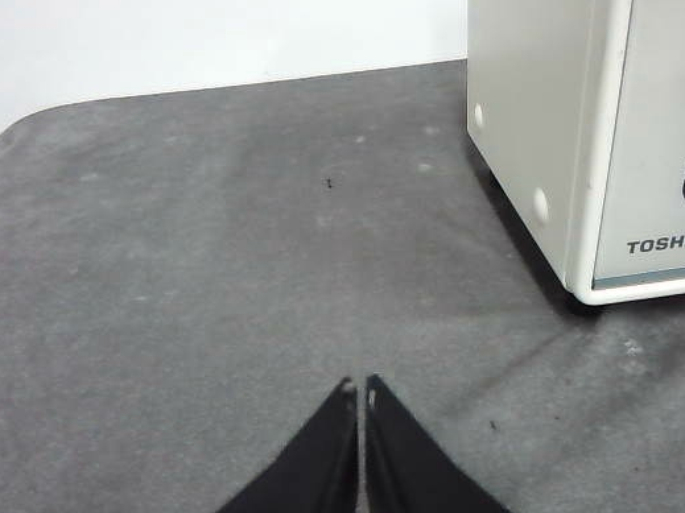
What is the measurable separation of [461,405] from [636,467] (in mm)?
72

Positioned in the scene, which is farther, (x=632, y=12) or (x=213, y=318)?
(x=213, y=318)

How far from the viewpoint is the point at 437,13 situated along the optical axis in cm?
66.8

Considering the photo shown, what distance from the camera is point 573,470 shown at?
23.2 centimetres

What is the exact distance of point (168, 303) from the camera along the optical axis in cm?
35.8

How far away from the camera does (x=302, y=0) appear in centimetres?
65.7

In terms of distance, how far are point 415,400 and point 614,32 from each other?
0.557 ft

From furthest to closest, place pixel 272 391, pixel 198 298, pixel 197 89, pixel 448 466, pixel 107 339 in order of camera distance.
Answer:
pixel 197 89 > pixel 198 298 > pixel 107 339 > pixel 272 391 > pixel 448 466

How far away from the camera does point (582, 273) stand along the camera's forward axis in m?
0.265

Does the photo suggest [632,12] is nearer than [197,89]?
Yes

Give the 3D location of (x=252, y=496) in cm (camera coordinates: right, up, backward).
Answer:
(-1.1, -3.1, -7.8)

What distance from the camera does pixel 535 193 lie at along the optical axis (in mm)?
302

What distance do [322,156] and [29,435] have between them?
1.024 feet

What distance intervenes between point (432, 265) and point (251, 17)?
0.437 m

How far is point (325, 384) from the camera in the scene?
28.8 cm

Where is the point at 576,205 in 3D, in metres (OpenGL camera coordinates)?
(0.100, 0.022, -0.253)

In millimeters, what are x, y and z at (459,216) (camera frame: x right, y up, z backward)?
(79, 27, -402)

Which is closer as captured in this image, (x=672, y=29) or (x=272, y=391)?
(x=672, y=29)

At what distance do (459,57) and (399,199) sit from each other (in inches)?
13.36

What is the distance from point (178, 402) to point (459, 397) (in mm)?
132

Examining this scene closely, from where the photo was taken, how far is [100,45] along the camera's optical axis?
0.678 metres

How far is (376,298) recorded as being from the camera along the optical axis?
0.338m

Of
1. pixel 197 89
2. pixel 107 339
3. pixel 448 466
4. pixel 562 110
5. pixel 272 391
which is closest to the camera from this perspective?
pixel 448 466
